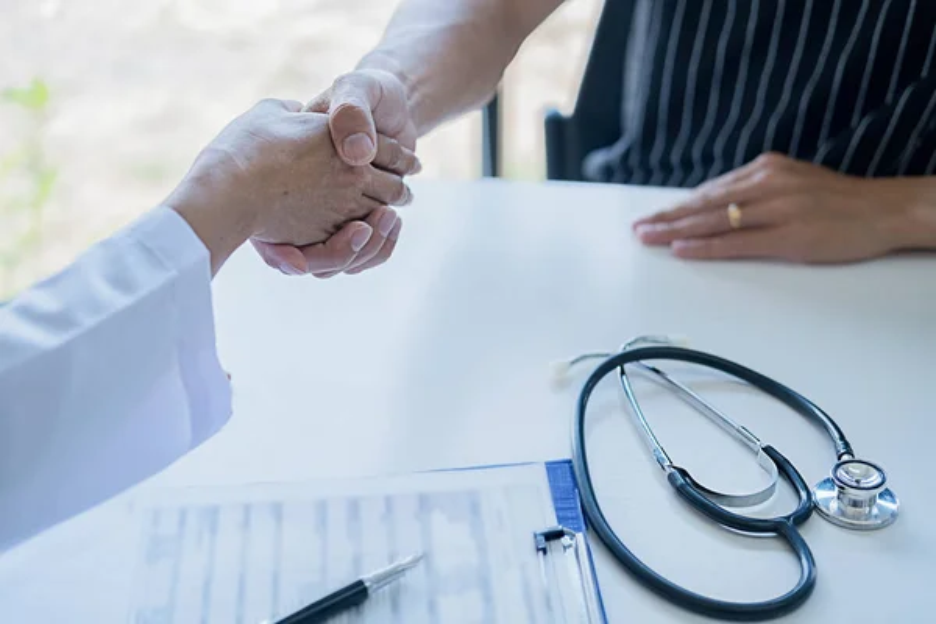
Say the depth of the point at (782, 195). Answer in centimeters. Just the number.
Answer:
112.8
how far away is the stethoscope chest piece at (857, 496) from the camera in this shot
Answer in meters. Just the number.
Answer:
0.869
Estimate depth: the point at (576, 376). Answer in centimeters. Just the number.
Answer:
98.0
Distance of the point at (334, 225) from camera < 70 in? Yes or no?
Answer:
yes
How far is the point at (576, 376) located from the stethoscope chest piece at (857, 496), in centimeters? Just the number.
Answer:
19.1
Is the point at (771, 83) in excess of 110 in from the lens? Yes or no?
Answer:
no
